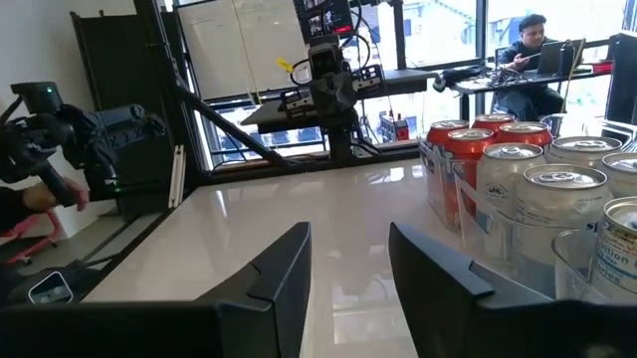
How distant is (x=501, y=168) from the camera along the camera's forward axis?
0.308 meters

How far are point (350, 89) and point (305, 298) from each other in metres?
0.517

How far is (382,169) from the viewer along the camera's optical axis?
68.1 cm

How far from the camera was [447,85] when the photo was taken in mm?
2738

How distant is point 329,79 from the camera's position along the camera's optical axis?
554 millimetres

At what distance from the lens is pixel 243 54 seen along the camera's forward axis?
9.561ft

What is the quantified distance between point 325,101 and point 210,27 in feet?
9.225

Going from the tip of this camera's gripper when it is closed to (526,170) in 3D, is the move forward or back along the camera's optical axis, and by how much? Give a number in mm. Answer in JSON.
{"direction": "forward", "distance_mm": 162}

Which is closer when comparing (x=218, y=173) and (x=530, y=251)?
(x=530, y=251)

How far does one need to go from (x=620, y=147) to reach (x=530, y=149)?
68 millimetres

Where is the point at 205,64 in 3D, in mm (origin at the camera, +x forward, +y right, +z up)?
(2988, -1102, 1071)

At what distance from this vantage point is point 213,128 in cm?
81.0

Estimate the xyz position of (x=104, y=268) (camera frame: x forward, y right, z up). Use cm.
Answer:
(45.7, -31.4, -12.8)

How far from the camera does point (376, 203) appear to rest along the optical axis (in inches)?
20.88

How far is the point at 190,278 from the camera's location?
399 millimetres

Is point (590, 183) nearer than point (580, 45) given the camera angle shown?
Yes

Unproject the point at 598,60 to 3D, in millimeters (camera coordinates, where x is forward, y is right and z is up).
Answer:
(2480, 2126, 925)

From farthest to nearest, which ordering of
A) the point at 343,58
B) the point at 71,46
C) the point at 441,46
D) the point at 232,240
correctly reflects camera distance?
the point at 441,46, the point at 71,46, the point at 343,58, the point at 232,240

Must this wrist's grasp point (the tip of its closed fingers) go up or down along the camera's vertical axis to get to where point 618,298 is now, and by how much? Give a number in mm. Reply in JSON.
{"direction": "down", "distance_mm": 55}

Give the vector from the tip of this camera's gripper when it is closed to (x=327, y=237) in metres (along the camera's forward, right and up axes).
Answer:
(0.340, -0.005, -0.062)

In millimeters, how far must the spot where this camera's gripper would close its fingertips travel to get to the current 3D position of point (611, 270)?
195

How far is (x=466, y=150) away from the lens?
1.276 ft

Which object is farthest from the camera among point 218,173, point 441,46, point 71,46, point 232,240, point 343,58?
point 441,46

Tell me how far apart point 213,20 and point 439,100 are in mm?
2157

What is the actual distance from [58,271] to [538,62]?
10.085 ft

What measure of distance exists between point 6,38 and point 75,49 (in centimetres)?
48.3
